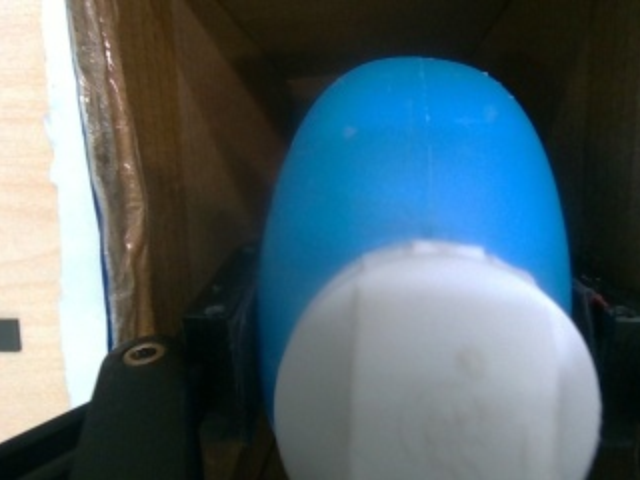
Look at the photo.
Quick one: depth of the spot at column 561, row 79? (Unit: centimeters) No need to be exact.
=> 10
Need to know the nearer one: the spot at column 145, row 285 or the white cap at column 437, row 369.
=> white cap at column 437, row 369
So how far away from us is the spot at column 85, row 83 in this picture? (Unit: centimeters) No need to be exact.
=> 7
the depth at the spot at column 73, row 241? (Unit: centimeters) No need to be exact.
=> 26
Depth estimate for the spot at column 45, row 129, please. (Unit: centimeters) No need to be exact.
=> 27
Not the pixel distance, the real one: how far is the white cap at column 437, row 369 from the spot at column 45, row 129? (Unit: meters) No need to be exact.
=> 0.29
